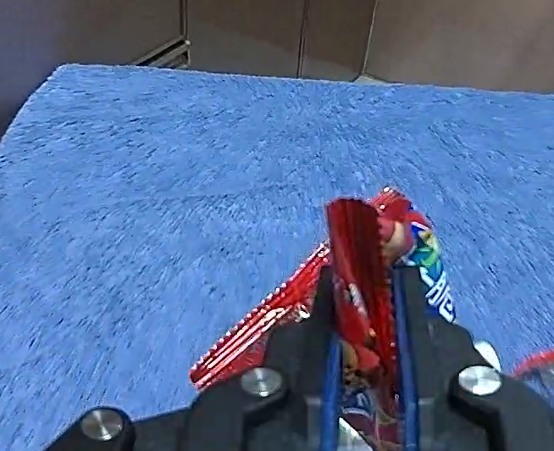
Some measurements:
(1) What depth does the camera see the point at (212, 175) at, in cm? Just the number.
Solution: 36.4
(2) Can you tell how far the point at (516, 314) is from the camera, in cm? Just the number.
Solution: 29.2
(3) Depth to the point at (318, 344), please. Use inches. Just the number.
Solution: 3.6
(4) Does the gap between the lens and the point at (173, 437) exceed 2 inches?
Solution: yes
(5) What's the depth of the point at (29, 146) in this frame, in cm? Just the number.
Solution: 37.4
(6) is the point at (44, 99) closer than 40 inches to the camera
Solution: yes
